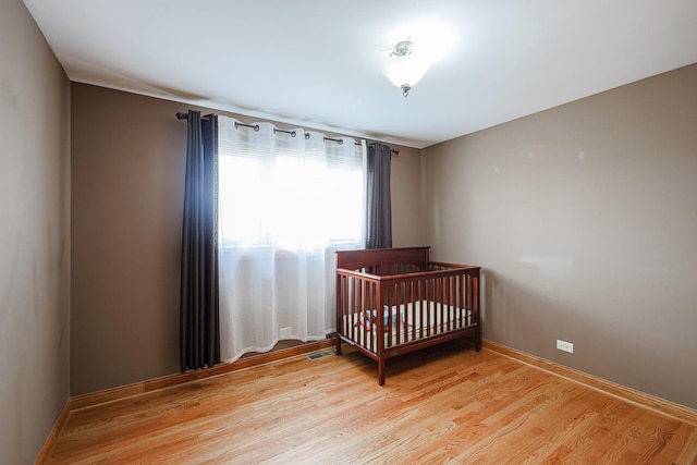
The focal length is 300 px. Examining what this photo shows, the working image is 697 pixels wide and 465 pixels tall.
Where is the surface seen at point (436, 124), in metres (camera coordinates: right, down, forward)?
(0.89, -1.10, 3.07)

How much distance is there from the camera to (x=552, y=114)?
264 cm

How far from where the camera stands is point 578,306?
2.49m

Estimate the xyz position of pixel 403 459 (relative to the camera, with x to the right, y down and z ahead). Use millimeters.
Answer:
(300, 1236, 1642)

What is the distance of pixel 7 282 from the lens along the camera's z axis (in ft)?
4.20

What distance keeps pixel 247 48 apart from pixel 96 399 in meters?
2.61

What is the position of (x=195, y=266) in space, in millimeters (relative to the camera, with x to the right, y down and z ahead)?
(-1208, 267, 2375)

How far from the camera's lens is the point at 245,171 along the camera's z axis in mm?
2680

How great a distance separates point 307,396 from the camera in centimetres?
227

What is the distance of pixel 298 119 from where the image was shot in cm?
290

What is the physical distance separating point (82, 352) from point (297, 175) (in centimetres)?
213

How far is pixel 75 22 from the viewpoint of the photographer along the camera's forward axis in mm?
1552

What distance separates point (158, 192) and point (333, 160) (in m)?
1.62

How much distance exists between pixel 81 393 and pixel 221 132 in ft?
7.20

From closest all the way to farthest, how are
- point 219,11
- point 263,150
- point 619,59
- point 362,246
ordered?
point 219,11, point 619,59, point 263,150, point 362,246

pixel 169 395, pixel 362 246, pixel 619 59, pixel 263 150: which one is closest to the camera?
pixel 619 59

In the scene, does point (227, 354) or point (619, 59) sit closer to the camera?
point (619, 59)

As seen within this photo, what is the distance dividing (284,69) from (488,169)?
2.27 meters

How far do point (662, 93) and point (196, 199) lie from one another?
3450 millimetres

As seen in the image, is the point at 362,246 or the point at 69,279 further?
the point at 362,246

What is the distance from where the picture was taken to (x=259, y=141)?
2.74 m

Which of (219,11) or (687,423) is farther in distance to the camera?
(687,423)

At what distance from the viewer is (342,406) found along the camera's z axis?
7.04 feet
